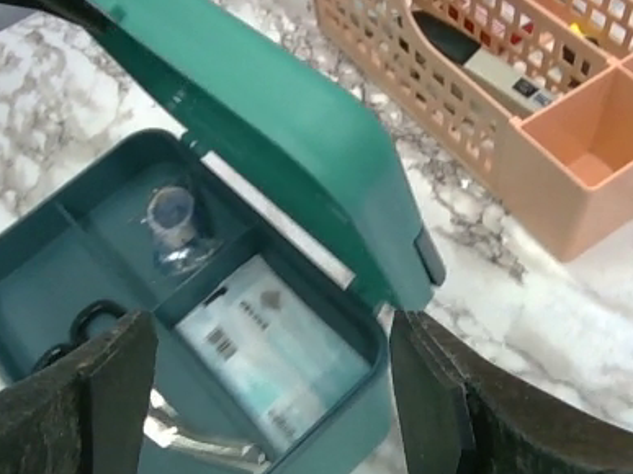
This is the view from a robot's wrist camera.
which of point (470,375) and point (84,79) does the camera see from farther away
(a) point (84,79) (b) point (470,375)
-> a
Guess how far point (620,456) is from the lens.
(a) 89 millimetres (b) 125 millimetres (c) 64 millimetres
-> c
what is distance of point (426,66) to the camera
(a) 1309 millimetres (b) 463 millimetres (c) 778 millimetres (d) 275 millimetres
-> b
